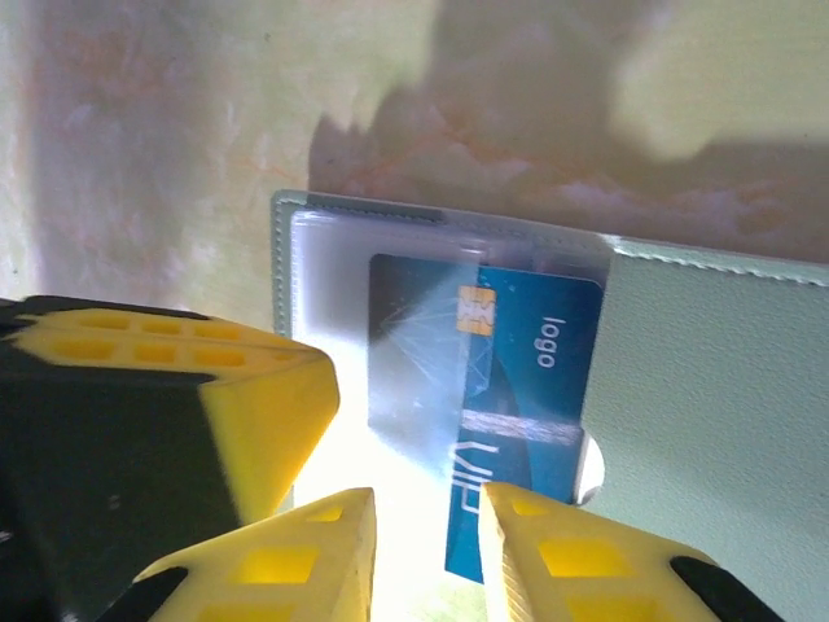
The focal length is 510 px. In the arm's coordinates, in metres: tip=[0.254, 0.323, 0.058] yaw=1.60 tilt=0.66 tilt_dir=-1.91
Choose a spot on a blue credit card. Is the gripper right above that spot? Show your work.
Blue credit card: pixel (518, 351)
Spot straight below the gripper: (515, 435)
Error right in the image: about 0.002 m
Error up in the image: about 0.021 m
Image right, in the arm's axes = (cos(yaw), sin(yaw)) = (cos(1.60), sin(1.60)) = (-0.029, 1.000)
Image up, in the arm's axes = (-sin(yaw), cos(yaw)) = (-1.000, -0.029)
Move = error right * image right + error up * image up = 0.002 * (-0.029, 1.000) + 0.021 * (-1.000, -0.029) = (-0.021, 0.001) m
Target = tip + move = (0.254, 0.323) + (-0.021, 0.001) = (0.233, 0.324) m
Length of the move = sqrt((-0.021)^2 + 0.001^2) = 0.021 m
Lined up (within 0.02 m)? 0.021 >= 0.02, so no
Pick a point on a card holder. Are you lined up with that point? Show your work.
Card holder: pixel (713, 390)
Spot straight below the gripper: (515, 435)
Error right in the image: about 0.041 m
Error up in the image: about 0.019 m
Image right, in the arm's axes = (cos(yaw), sin(yaw)) = (cos(1.60), sin(1.60)) = (-0.029, 1.000)
Image up, in the arm's axes = (-sin(yaw), cos(yaw)) = (-1.000, -0.029)
Move = error right * image right + error up * image up = 0.041 * (-0.029, 1.000) + 0.019 * (-1.000, -0.029) = (-0.020, 0.040) m
Target = tip + move = (0.254, 0.323) + (-0.020, 0.040) = (0.234, 0.363) m
Length of the move = sqrt((-0.020)^2 + 0.040^2) = 0.045 m
Lined up (within 0.02 m)? 0.045 >= 0.02, so no
